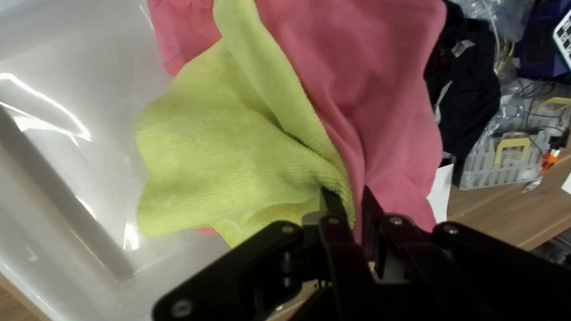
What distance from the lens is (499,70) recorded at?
845mm

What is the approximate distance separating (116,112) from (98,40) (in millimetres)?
78

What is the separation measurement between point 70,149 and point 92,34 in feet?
0.42

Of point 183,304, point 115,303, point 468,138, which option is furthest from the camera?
point 468,138

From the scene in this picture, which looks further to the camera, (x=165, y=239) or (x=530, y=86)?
(x=530, y=86)

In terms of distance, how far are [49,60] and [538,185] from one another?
1363 mm

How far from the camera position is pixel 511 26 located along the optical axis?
745 mm

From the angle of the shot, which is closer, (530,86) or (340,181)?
(340,181)

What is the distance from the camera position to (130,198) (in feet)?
1.33

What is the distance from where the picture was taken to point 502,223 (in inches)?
44.30

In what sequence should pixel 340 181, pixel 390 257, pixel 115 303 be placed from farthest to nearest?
pixel 115 303 > pixel 340 181 > pixel 390 257

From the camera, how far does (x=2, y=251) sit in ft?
0.96

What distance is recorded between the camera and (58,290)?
1.069ft

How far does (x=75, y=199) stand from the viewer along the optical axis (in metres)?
0.37

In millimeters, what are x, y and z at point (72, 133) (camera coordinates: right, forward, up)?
(-239, 365, 32)

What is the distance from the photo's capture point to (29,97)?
35.1 cm

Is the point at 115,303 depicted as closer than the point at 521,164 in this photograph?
Yes

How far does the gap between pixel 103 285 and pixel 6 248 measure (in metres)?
0.15

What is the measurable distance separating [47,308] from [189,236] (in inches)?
7.03

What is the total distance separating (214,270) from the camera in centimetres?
9.8

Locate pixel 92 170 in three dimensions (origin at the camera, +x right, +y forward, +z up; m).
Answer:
(-0.224, 0.377, -0.010)

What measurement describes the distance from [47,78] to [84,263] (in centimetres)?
20.5

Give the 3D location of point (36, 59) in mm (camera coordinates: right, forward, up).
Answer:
(-263, 344, 108)
